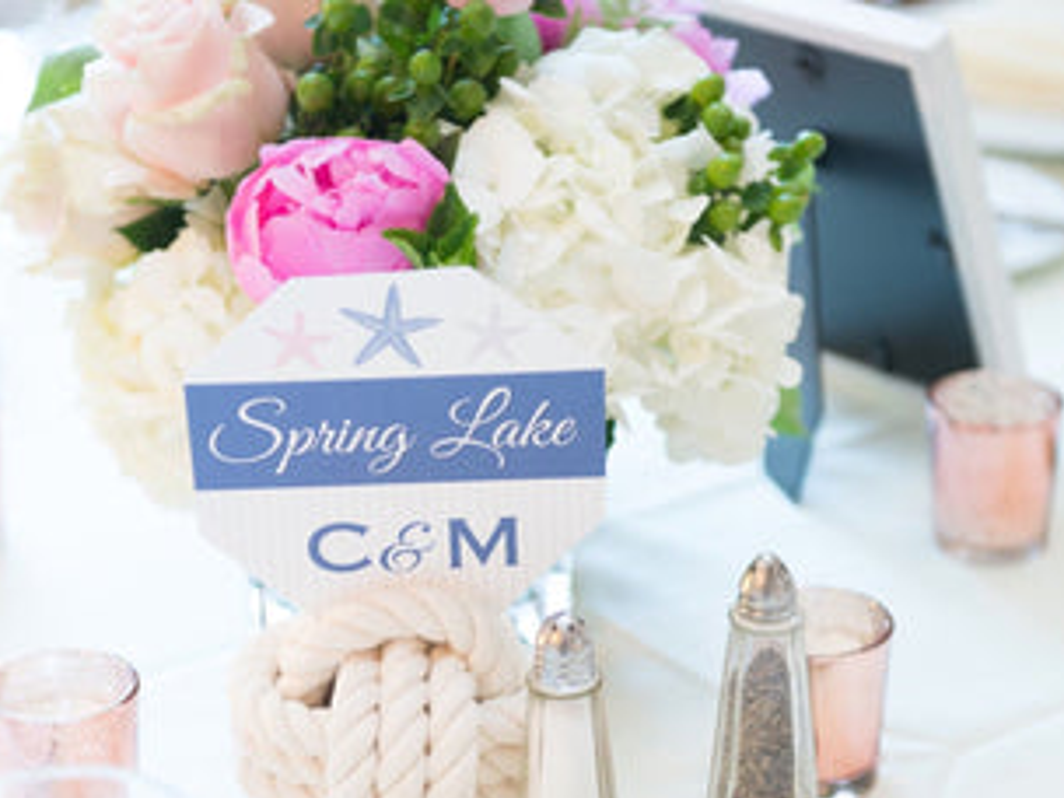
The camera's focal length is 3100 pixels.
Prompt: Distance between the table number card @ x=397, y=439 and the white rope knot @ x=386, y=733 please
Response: A string stretched from the table number card @ x=397, y=439 to the white rope knot @ x=386, y=733 would measure 8.8 centimetres.

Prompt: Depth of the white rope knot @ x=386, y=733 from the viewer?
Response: The z-distance from the camera to the white rope knot @ x=386, y=733 is 89.6 centimetres.

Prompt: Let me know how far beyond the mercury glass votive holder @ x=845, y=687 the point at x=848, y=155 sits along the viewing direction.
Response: The point at x=848, y=155 is farther from the camera than the mercury glass votive holder @ x=845, y=687 by 22.9 centimetres.

